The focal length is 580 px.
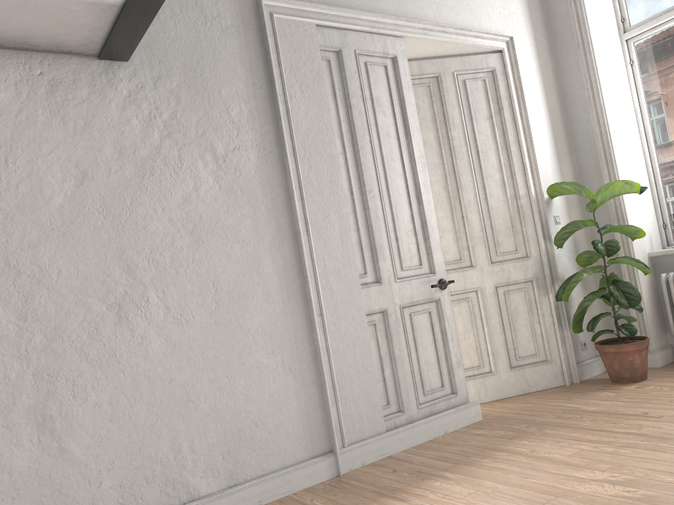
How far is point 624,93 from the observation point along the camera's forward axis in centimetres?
515

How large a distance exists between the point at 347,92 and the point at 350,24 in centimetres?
48

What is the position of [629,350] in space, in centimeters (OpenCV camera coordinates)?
(220, 70, 439)

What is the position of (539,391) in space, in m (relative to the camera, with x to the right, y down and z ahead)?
(1.62, 1.07, 4.67)

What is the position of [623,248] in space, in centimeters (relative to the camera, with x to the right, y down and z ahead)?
(242, -7, 493)

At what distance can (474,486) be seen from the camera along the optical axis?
2878mm

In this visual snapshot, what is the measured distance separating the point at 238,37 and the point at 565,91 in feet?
10.4

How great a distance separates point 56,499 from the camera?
104 inches

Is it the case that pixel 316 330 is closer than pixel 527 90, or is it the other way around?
pixel 316 330

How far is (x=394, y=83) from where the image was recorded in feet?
13.8

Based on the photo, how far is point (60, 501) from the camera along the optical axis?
2.64m

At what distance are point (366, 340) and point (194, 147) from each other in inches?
61.7

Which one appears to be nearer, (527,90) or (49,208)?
(49,208)

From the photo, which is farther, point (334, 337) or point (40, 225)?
point (334, 337)

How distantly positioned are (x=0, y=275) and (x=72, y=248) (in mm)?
329

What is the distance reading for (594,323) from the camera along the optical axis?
4576 millimetres

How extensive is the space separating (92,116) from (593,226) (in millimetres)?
4156

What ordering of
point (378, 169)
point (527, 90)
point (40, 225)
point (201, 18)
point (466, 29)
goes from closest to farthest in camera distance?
point (40, 225) < point (201, 18) < point (378, 169) < point (466, 29) < point (527, 90)

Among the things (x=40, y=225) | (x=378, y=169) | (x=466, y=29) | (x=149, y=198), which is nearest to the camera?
(x=40, y=225)

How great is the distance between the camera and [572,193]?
187 inches

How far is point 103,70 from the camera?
302 cm

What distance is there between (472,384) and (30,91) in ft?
11.7

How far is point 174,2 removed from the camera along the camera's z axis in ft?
10.8
